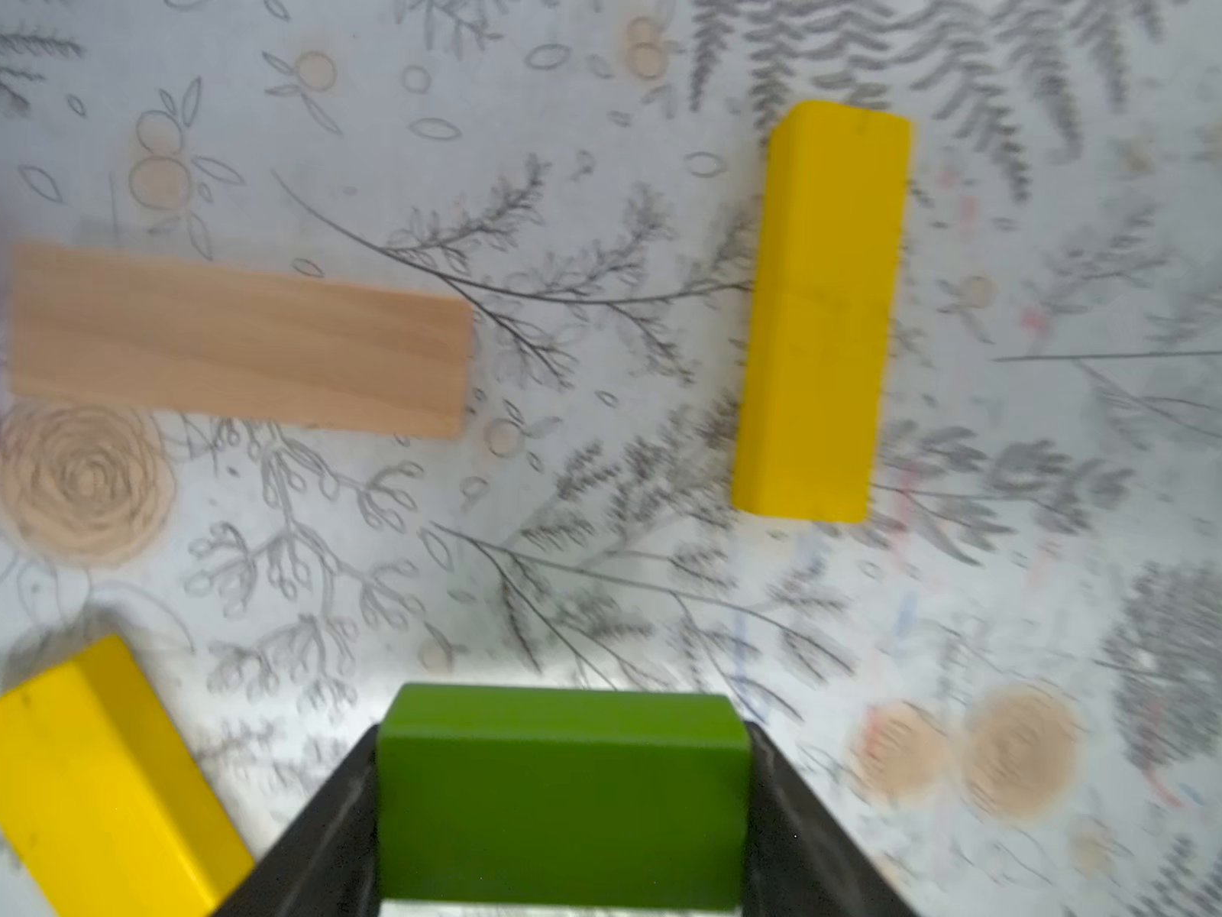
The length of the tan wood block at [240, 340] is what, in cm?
9.1 cm
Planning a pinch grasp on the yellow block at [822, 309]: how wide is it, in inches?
1.3 in
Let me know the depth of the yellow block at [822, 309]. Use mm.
121 mm
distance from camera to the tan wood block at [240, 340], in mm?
107 mm
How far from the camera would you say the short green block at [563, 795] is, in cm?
7.8 cm
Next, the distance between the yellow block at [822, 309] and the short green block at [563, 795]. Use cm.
10.9 cm
